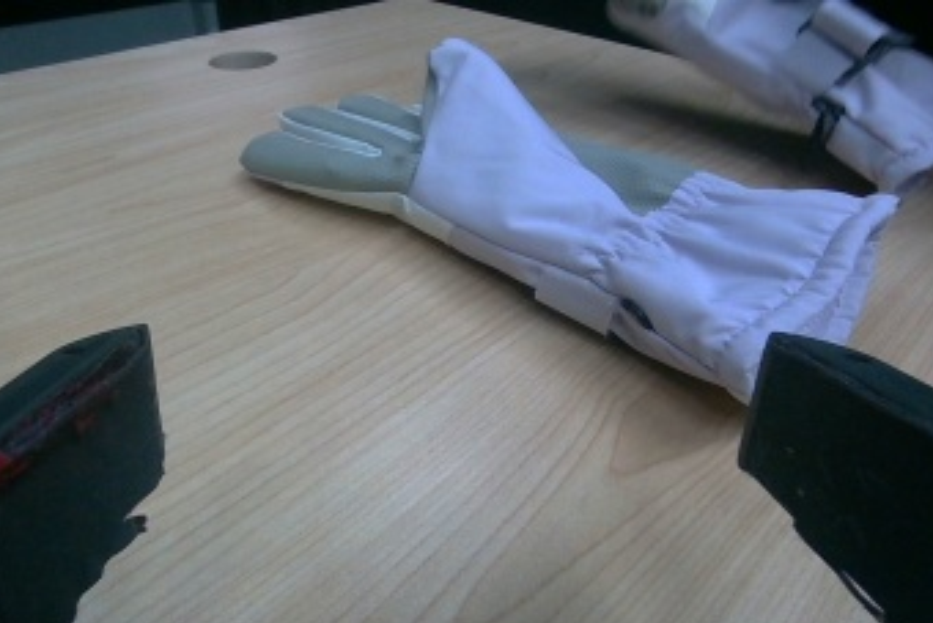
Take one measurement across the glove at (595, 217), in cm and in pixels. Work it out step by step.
Physical span ≈ 24.5 cm
Edges: (294, 109), (856, 312)
Apparent span = √((856 − 294)² + (312 − 109)²) = 598 px
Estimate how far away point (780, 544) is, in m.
0.14
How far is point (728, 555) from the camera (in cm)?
13.7
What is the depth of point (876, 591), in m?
0.07
